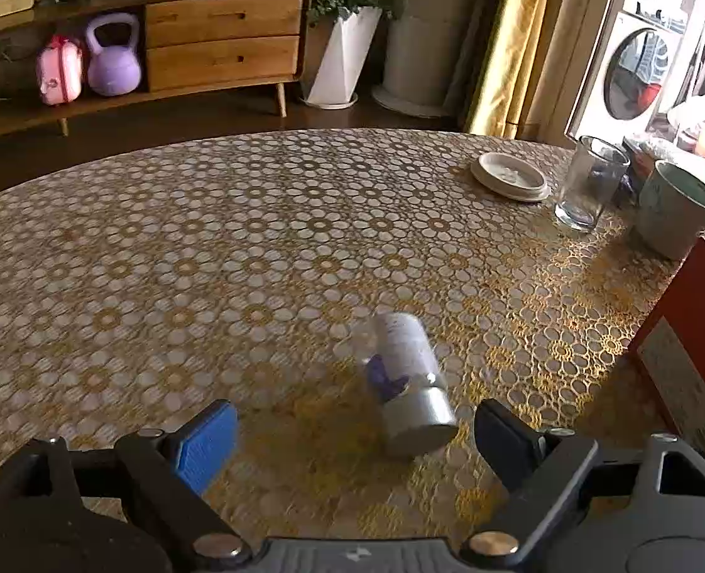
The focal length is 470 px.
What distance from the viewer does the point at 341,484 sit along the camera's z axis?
8.48 inches

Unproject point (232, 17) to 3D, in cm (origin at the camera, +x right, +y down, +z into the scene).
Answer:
(-37.1, -82.7, 124.7)

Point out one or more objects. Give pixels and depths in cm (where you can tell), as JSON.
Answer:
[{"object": "white saucer", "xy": [509, 176], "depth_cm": 45.8}, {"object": "glass", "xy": [586, 187]}, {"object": "green mug", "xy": [674, 209], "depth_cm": 36.7}, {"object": "silver cap", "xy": [418, 416], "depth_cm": 20.7}, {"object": "wooden sideboard", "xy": [224, 38], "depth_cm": 128.3}]

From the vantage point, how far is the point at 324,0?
131.3 cm

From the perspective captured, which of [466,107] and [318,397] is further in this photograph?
[466,107]

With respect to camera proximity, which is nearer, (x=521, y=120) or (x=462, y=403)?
(x=462, y=403)

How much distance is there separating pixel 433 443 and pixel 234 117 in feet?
5.08

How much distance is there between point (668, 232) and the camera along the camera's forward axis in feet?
1.25

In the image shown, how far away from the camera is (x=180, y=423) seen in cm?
22.7

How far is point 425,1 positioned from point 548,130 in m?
0.68

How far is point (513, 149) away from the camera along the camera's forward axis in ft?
1.71

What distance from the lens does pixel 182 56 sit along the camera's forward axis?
4.147 ft

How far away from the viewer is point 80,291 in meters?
0.28

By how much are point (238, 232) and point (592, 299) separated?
0.28m

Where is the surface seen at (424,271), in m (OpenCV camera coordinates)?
(0.052, -0.011, 0.339)

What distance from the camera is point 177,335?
26.8cm

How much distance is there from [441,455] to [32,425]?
22.4 cm

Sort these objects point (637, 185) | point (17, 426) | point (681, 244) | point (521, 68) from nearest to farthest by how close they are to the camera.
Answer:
1. point (17, 426)
2. point (681, 244)
3. point (637, 185)
4. point (521, 68)
